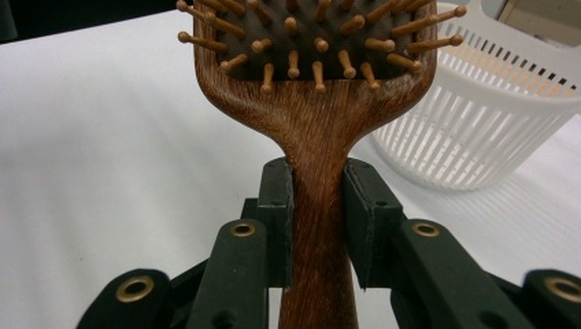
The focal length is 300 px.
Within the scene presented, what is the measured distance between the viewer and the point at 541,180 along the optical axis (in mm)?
251

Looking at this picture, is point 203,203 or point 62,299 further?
point 203,203

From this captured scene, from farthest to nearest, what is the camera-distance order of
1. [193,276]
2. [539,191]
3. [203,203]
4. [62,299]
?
[539,191], [203,203], [62,299], [193,276]

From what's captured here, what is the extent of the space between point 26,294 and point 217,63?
0.631ft

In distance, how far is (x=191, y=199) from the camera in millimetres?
224

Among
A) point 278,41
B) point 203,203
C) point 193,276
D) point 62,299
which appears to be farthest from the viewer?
point 203,203

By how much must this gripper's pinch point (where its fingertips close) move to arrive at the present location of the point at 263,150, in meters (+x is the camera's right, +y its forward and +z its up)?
(-0.031, 0.149, 0.022)

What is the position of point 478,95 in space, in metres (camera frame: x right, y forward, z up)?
(0.110, 0.171, 0.041)

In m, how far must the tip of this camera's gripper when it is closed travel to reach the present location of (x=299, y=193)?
0.025

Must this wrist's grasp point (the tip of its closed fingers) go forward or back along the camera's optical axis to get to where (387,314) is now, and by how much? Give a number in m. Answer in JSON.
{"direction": "forward", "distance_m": 0.063}

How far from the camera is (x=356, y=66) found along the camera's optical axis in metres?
0.085

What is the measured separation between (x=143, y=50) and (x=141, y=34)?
44 millimetres

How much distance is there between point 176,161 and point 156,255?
84 mm

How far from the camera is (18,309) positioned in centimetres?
16.9

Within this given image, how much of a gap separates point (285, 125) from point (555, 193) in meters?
0.271

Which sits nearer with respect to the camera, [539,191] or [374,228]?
[374,228]

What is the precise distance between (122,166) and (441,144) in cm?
24.5

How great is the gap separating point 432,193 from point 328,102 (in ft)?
0.615

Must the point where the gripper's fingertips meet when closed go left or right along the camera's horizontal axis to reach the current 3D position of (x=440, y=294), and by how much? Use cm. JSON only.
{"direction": "right", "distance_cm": 1.6}

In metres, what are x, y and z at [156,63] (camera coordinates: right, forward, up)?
(-0.156, 0.348, 0.119)

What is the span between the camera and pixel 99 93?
1.000ft

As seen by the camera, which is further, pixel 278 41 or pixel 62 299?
pixel 62 299

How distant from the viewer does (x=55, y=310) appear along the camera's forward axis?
17.0 cm

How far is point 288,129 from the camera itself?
0.087 metres

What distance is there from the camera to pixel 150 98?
0.304 metres

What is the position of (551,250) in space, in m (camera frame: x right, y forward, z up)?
(0.185, 0.208, -0.060)

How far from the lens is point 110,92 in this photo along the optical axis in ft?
1.011
